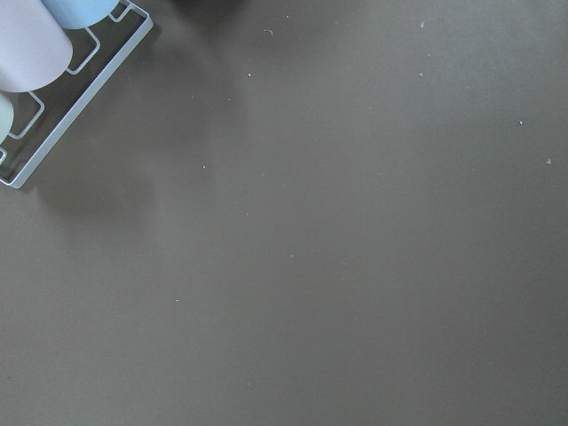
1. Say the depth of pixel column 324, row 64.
About 44.5 cm.
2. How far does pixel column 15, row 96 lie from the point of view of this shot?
About 43.4 cm.
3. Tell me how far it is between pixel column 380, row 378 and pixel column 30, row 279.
About 35.1 cm.
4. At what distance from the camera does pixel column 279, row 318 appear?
About 39.6 cm.
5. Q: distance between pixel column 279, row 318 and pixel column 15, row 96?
About 36.0 cm.
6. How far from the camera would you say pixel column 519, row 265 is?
About 40.2 cm.
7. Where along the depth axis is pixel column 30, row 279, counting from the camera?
About 40.5 cm.
